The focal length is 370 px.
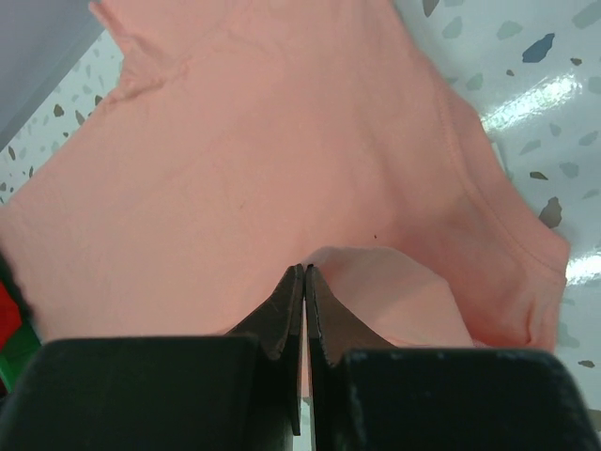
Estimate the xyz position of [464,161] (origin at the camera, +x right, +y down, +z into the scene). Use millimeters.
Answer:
(108, -49, 255)

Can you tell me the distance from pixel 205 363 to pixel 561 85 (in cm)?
27.0

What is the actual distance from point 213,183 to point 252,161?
5.0cm

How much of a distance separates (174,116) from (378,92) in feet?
0.669

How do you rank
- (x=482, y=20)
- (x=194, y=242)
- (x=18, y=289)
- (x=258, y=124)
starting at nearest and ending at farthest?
(x=482, y=20), (x=258, y=124), (x=194, y=242), (x=18, y=289)

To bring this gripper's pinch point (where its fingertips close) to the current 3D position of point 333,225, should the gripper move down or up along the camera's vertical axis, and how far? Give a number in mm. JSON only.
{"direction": "up", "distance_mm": 22}

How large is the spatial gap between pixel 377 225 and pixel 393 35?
0.138 meters

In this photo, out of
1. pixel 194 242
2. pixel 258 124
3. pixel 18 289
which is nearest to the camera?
pixel 258 124

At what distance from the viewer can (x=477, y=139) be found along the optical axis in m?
0.249

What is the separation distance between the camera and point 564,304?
245 millimetres

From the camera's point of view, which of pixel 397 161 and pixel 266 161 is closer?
pixel 397 161

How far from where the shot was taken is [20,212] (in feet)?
1.696

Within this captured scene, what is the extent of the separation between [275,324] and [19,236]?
606 mm

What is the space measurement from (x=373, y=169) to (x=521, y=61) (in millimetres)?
116

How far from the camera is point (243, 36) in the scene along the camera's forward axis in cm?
31.0

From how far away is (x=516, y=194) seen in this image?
0.244 metres

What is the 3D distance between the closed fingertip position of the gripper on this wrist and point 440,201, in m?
0.158

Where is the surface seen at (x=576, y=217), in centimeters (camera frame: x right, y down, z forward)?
(17.1, -0.9, 23.3)

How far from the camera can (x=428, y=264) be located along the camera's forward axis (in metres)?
0.280

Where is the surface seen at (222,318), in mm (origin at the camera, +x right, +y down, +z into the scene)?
(-90, 91, 385)

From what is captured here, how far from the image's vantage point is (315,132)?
299 mm

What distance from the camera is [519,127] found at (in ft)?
0.775

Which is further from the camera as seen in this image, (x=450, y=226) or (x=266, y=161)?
(x=266, y=161)

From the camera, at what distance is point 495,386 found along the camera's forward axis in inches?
1.23

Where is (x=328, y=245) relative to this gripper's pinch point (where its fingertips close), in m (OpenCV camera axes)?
(0.018, -0.006, 0.164)

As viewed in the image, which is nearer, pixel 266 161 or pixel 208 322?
pixel 266 161

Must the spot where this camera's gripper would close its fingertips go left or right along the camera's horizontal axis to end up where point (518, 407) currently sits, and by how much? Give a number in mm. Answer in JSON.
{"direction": "right", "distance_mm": 19}
